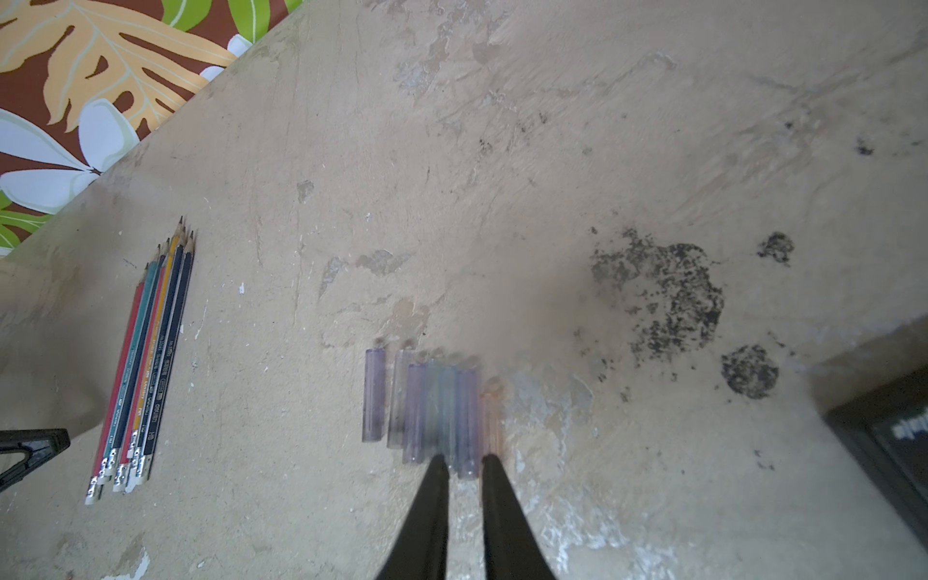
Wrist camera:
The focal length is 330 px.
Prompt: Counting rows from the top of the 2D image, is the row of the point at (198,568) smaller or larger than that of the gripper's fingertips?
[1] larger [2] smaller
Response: 1

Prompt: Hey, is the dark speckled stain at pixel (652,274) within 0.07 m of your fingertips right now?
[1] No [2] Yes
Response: 1

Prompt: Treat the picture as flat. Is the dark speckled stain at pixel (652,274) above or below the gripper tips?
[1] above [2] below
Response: 1

